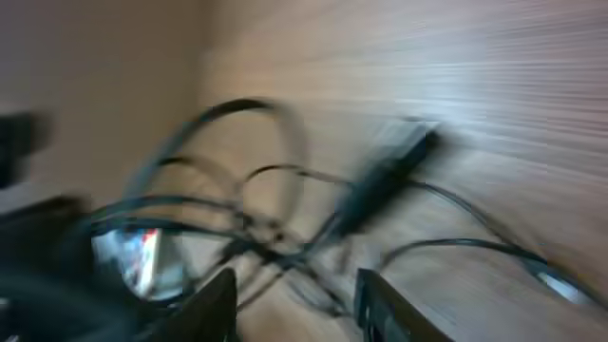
What lateral offset separates the dark plug at pixel (386, 180) from the gripper's fingertips?

right by 6.6 cm

Looking down the gripper's axis, how far ahead of the tips is the dark plug at pixel (386, 180)?

14.6 cm

